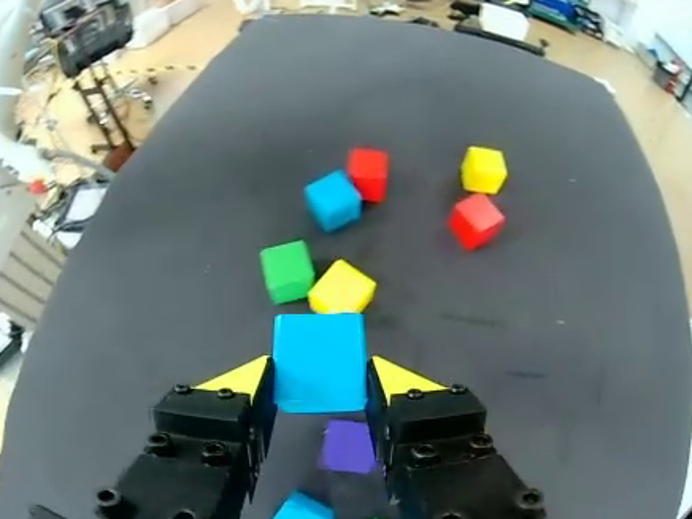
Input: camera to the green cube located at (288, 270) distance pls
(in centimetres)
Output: It's 22.0 cm away.
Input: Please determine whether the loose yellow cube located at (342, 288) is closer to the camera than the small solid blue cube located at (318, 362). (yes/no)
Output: No.
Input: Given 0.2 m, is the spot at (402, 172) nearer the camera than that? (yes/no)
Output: No.
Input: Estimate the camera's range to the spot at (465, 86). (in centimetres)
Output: About 37.6 cm from the camera.
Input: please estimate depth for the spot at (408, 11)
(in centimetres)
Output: The depth is 210.3 cm.
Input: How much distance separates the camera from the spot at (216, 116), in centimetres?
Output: The depth is 33.9 cm.
